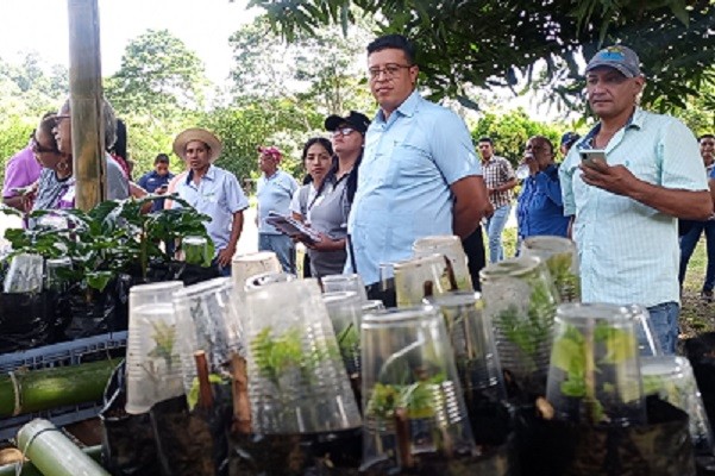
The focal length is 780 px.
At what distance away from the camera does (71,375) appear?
192 cm

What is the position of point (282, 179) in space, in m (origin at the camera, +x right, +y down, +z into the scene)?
(-0.80, -0.63, 8.33)

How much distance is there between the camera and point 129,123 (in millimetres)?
34281

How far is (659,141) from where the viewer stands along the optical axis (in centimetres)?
245

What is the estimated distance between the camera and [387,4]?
345 centimetres

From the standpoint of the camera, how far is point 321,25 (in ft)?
12.5

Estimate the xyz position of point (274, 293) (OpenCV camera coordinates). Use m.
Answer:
(-0.10, 0.07, 0.98)

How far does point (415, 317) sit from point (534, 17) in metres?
3.19

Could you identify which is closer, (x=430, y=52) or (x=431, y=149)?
(x=431, y=149)

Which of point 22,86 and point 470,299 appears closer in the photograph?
point 470,299

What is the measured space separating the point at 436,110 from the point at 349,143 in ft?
4.62

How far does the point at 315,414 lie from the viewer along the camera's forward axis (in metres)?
0.96

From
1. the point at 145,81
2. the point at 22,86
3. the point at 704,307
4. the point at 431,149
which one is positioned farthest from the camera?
the point at 22,86

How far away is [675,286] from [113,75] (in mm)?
40534

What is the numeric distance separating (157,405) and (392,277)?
0.72 meters

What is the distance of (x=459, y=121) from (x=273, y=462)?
220 cm

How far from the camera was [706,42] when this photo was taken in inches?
139

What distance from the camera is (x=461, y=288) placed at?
1421 mm

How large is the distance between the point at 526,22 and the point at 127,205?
7.27ft

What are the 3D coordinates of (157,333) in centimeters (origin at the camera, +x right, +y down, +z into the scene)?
(-31, 15, 122)

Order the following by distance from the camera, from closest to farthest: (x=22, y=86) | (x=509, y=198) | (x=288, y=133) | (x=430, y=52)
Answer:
(x=430, y=52)
(x=509, y=198)
(x=288, y=133)
(x=22, y=86)

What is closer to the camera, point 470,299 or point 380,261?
point 470,299

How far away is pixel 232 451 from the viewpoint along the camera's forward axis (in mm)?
976
